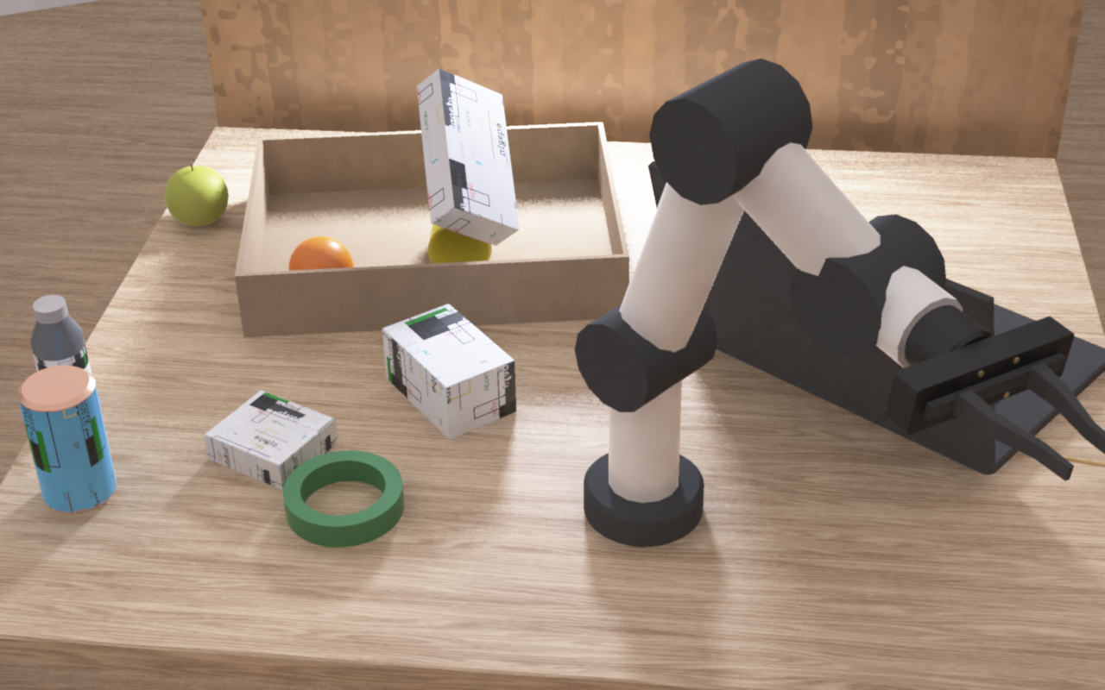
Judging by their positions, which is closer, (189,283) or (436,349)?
(436,349)

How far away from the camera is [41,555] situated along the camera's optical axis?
1.454 meters

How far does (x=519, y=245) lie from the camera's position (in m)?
1.862

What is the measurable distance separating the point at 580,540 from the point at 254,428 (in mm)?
328

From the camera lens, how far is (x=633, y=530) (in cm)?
143.5

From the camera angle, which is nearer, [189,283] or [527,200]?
[189,283]

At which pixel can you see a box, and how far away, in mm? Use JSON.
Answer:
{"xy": [467, 158], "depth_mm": 1749}

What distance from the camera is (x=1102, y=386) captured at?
163.1 cm

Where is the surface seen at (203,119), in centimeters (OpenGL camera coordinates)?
(-86.6, 56.0, -413.7)

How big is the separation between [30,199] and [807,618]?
287.5 cm

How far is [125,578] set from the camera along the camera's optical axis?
4.683 ft

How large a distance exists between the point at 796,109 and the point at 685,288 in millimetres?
172

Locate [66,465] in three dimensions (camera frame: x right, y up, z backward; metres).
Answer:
(-0.426, -0.106, -1.463)

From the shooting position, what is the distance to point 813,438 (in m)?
1.571

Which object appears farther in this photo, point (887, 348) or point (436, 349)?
point (436, 349)

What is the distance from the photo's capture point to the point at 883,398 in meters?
1.550

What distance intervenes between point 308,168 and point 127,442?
0.488 m

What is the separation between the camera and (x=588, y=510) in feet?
4.802
